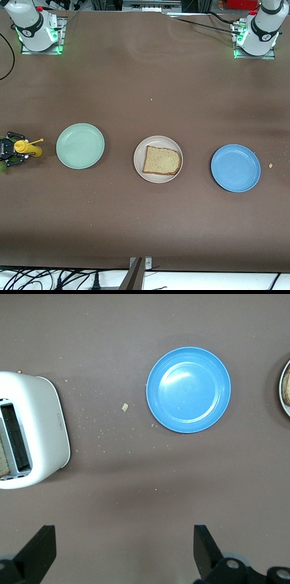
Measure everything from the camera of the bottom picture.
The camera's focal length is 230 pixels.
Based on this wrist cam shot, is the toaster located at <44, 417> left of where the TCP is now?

Yes.

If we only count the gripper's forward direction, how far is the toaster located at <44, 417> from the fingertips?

About 12.4 in.

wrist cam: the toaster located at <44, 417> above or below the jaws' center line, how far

Up 3.3 in.

